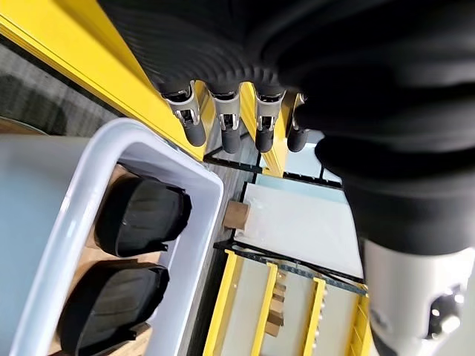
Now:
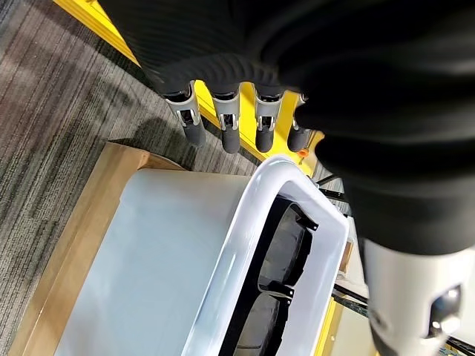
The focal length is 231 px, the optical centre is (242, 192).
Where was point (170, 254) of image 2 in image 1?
[25, 218]
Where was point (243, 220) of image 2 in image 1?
[88, 175]
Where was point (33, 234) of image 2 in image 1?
out of view
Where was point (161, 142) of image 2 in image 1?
[16, 105]
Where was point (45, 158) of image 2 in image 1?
out of view
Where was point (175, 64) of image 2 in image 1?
on the gripper
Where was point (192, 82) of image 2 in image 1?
on the gripper
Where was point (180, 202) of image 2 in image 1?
[33, 166]
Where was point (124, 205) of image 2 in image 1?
out of view
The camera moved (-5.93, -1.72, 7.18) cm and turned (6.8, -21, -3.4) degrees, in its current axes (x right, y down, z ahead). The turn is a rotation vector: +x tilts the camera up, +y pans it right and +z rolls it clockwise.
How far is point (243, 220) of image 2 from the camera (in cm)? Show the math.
Match in image 1: (88, 175)
Lens distortion: small
With the camera's turn undone = (88, 175) rotated by (-6.8, 21, 3.4) degrees = (191, 198)
Parallax in x = 191 - 243 = -52 px
Pixels from centre = 191 - 242 = -51 px
Depth = (focal length × move right - pixels from centre × move ahead) / parallax = (231 × (-5.93) - (-51) × 7.18) / (-52) = (-1369.83 - (-366.18)) / (-52) = -1003.65 / (-52) = 19.3 cm
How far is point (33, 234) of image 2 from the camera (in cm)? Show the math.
Match in image 1: out of view, so can't triangulate
Depth ≈ 44.4 cm
